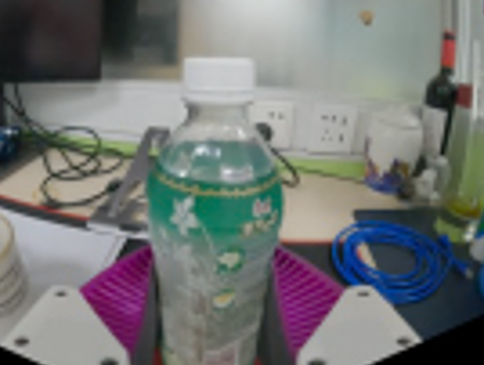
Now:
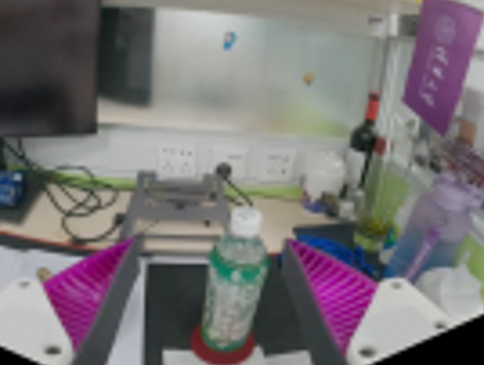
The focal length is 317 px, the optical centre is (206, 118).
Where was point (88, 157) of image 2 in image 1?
[96, 115]
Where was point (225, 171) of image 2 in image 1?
[263, 133]
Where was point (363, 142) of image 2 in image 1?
[441, 97]
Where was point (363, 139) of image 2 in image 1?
[440, 93]
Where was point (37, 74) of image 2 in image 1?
[35, 8]
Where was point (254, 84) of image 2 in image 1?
[299, 23]
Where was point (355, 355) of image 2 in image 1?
on the gripper
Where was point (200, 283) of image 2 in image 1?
hidden
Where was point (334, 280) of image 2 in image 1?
on the gripper
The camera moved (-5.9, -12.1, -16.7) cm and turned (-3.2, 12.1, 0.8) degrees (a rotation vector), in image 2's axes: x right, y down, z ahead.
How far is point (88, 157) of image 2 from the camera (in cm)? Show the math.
Match in image 1: (96, 115)
Lens distortion: too large to triangulate
Depth by eye ~ 69.0 cm
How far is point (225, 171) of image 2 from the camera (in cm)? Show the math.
Match in image 1: (263, 133)
Lens distortion: small
With the camera's turn undone = (263, 133) rotated by (3.2, -12.1, -0.8) degrees = (195, 115)
Shift in y = 115 - 171 = -56 px
Pixels from centre = 115 - 118 = -3 px
Depth = (focal length * move down - pixels from centre * move ahead) / shift = (317 * (-12.1) - (-3) * (-16.7)) / (-56) = (-3835.7 - 50.1) / (-56) = -3885.8 / (-56) = 69.4 cm
